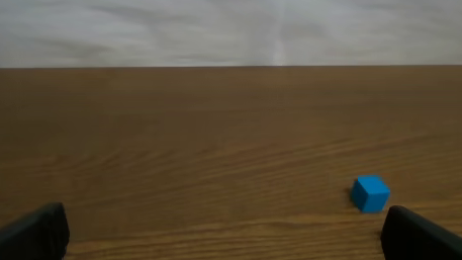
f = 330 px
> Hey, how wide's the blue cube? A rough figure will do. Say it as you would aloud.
Four centimetres
